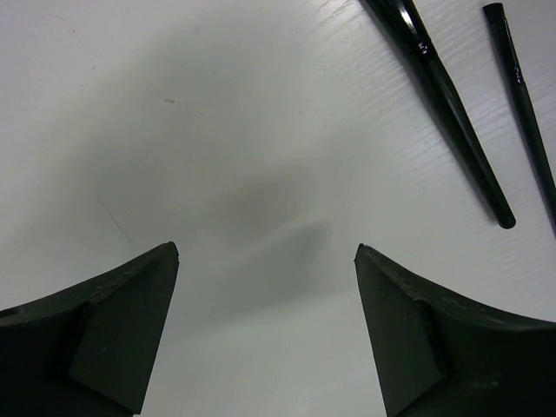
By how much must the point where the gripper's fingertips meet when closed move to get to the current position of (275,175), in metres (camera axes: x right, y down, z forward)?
(0.004, -0.036, 0.025)

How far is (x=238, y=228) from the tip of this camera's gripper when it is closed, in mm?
44

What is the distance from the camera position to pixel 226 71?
0.153 m

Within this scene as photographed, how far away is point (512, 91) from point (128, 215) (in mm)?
201

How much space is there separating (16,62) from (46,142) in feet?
0.120

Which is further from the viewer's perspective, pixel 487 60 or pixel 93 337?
pixel 487 60

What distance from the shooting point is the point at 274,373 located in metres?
0.242

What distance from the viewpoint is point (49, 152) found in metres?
0.170

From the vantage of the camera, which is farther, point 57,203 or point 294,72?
point 57,203

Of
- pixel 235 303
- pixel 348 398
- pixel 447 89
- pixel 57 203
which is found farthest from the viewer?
pixel 348 398

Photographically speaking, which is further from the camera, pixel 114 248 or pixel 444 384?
pixel 114 248

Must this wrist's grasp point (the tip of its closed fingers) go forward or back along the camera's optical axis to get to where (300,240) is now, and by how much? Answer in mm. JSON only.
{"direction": "forward", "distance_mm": 43}

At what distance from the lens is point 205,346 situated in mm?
230

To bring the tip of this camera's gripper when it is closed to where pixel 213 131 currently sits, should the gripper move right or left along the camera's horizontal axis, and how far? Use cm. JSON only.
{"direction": "left", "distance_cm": 2.6}

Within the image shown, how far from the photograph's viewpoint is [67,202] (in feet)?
0.598

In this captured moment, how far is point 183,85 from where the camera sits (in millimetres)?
156

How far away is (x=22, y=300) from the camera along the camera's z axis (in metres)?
0.213

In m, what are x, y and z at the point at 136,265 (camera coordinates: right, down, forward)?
(-0.049, 0.019, 0.115)

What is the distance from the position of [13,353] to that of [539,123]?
210 mm

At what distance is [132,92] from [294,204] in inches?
3.75

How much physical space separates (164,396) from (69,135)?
0.199 m

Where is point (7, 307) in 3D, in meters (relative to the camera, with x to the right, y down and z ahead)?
(-0.175, 0.063, 0.215)

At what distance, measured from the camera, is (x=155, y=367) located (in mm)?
240

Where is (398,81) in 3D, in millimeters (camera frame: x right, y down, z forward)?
(53, -58, 154)

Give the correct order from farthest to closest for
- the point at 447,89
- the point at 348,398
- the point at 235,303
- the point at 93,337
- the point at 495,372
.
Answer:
the point at 348,398 > the point at 235,303 > the point at 447,89 > the point at 93,337 > the point at 495,372

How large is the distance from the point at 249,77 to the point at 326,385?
0.215 m

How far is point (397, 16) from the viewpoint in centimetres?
13.7
